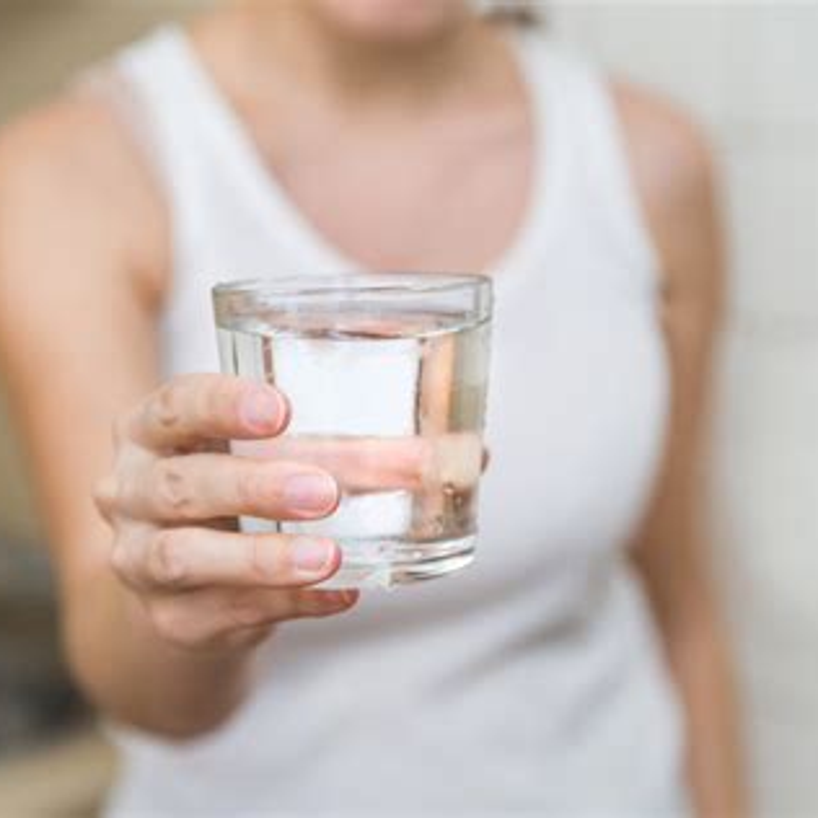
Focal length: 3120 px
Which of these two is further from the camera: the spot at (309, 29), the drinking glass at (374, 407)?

The spot at (309, 29)

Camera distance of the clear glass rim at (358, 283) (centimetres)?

94.8 centimetres

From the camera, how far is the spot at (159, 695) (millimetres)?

1161 millimetres

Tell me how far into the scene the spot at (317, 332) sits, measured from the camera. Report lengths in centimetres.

93.9 centimetres

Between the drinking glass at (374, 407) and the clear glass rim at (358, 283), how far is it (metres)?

0.041 metres

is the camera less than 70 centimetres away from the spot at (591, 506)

No

